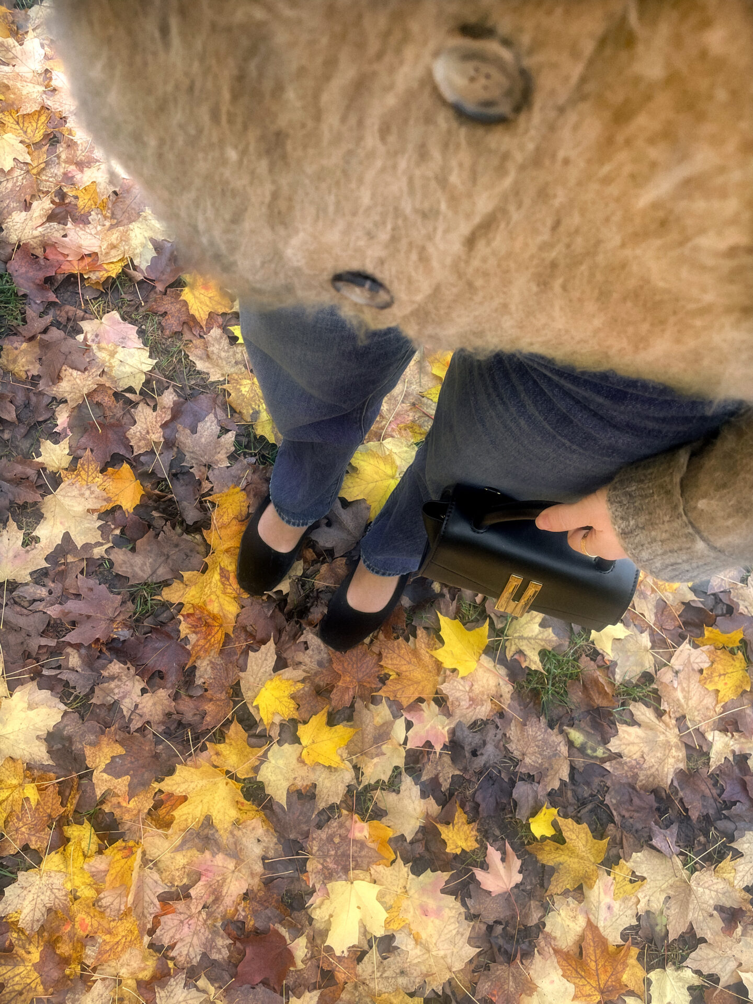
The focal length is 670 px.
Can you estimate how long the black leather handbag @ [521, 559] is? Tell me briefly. Somewhere around 252 mm.
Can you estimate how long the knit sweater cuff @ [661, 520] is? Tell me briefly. Somewhere around 104 mm.
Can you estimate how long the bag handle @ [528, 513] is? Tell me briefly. Somewhere around 140 mm.
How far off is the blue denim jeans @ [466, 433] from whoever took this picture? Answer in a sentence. It's about 646 mm away.
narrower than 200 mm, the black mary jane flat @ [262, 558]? Yes
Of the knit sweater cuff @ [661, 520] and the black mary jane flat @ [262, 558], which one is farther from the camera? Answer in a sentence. I think the black mary jane flat.
